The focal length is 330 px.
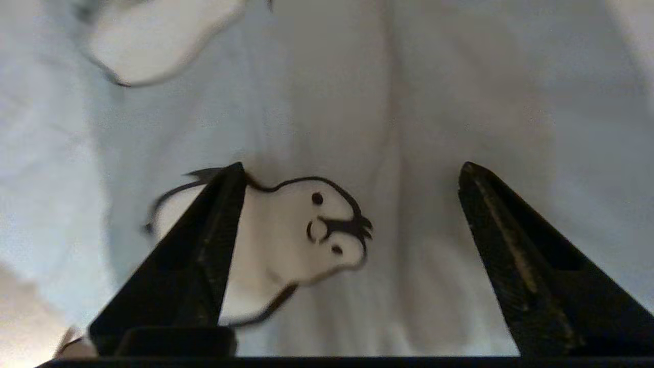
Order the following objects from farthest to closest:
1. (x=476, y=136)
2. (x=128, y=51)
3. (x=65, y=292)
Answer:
1. (x=65, y=292)
2. (x=128, y=51)
3. (x=476, y=136)

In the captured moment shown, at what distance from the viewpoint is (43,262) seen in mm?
294

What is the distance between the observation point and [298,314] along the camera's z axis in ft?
0.429

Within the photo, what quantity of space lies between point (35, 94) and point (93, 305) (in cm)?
19.8

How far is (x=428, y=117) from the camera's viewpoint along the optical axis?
12.7 centimetres

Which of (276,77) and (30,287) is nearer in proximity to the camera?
(276,77)

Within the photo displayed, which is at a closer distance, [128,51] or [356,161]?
[356,161]

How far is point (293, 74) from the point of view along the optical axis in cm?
13.1

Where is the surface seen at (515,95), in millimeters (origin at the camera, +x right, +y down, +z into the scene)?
(71, -34, 125)

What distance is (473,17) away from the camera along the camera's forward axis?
126 millimetres

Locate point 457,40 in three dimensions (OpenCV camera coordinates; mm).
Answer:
(49, -55, 126)

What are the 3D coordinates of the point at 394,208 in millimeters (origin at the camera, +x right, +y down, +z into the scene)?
(25, 9, 128)

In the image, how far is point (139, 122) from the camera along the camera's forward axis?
157mm

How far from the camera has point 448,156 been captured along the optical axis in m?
0.128

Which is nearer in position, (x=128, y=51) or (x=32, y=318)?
(x=128, y=51)

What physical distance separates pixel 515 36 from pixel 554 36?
0.014m

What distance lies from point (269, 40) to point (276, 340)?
0.389ft

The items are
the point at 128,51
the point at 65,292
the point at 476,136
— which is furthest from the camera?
the point at 65,292

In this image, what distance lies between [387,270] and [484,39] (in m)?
0.095

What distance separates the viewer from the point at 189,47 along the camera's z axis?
14.4 centimetres

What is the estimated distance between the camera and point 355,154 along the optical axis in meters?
0.128

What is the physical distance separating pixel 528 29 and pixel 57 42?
38.4 centimetres

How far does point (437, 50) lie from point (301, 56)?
0.052 m
